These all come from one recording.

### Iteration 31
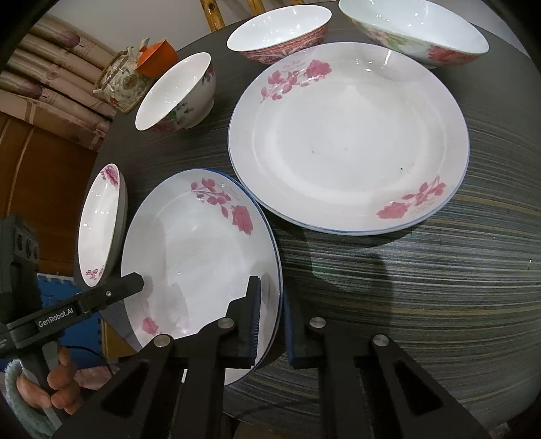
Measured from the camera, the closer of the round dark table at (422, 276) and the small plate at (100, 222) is the round dark table.
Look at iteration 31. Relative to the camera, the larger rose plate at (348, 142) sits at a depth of 131 mm.

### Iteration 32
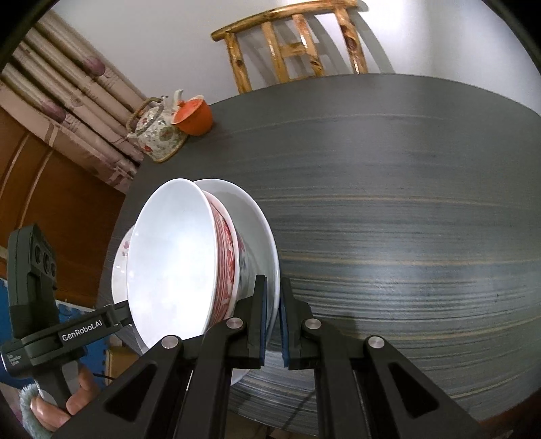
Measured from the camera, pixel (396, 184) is 214 mm away.
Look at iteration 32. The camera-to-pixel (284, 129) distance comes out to 320 mm.
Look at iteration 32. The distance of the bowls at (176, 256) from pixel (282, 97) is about 372 mm.
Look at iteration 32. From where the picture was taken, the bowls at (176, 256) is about 155 mm away.
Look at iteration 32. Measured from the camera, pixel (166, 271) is 152 mm away.
